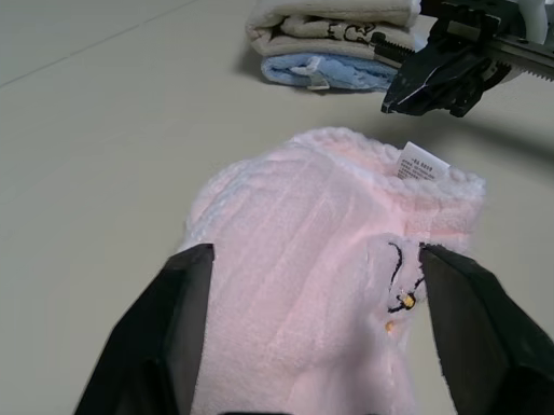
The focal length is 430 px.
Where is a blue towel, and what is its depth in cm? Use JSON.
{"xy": [316, 71], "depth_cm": 41.3}
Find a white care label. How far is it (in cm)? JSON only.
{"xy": [419, 164], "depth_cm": 22.3}
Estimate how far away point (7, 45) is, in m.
0.47
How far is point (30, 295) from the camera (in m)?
0.23
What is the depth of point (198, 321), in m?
0.11
